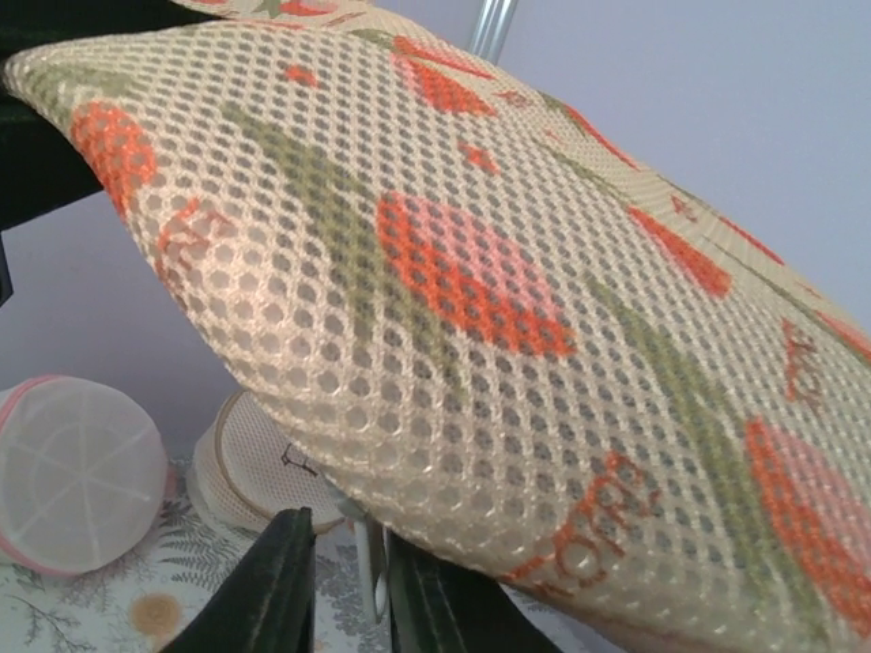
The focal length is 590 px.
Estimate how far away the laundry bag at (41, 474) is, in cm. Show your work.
Actual span ≈ 14.3 cm
Opposite edges: (20, 564), (64, 377)
Apparent span = sqrt((64 - 20)^2 + (564 - 377)^2) = 192 px
Distance = focal length * actual span / apparent span = 590 * 14.3 / 192 = 43.9 cm
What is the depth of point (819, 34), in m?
0.444
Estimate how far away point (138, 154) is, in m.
0.076
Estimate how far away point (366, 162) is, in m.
0.084
